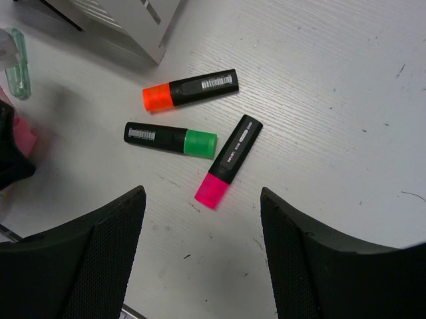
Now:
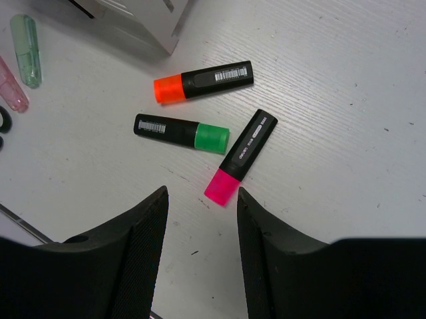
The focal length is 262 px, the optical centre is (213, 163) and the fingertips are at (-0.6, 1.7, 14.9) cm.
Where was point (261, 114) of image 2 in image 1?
[247, 119]
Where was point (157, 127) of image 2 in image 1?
[147, 135]
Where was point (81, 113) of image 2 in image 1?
[71, 124]
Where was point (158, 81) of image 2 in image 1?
[146, 90]
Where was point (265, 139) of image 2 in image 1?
[251, 143]
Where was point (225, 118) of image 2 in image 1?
[212, 124]
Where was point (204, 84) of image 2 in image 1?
[191, 91]
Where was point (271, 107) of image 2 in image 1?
[256, 112]
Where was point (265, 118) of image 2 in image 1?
[250, 123]
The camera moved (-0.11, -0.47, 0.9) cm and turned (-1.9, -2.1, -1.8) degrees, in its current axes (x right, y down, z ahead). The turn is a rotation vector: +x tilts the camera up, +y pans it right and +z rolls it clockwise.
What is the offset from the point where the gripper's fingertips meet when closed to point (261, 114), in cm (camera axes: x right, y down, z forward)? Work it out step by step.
In image 1: (247, 119)
Lens distortion: small
Without the rotation = (247, 119) rotated by (1.9, 2.1, 1.8) degrees = (259, 111)
Parallax in y = 111 − 114 = -3 px, too small to triangulate
Depth ≈ 26.0 cm
Right of the camera = (x − centre x) × depth / focal length = (261 − 213) × 26.0 / 262 = 4.8 cm
Down from the camera = (y − centre y) × depth / focal length = (114 − 163) × 26.0 / 262 = -4.9 cm
Offset = (right, down, depth) − fingertips = (4.8, -4.9, 26.0) − (-0.6, 1.7, 14.9) = (5.4, -6.6, 11.1) cm
Between the fingers? no
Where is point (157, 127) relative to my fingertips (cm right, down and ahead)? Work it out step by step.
In image 1: (147, 135)
Lens distortion: small
Without the rotation = (147, 135) rotated by (1.9, 2.1, 1.8) degrees = (158, 125)
Parallax in y = 125 − 127 = -2 px, too small to triangulate
Depth ≈ 27.9 cm
Right of the camera = (x − centre x) × depth / focal length = (157 − 213) × 27.9 / 262 = -6.0 cm
Down from the camera = (y − centre y) × depth / focal length = (127 − 163) × 27.9 / 262 = -3.8 cm
Offset = (right, down, depth) − fingertips = (-6.0, -3.8, 27.9) − (-0.6, 1.7, 14.9) = (-5.4, -5.5, 13.0) cm
Between the fingers? no
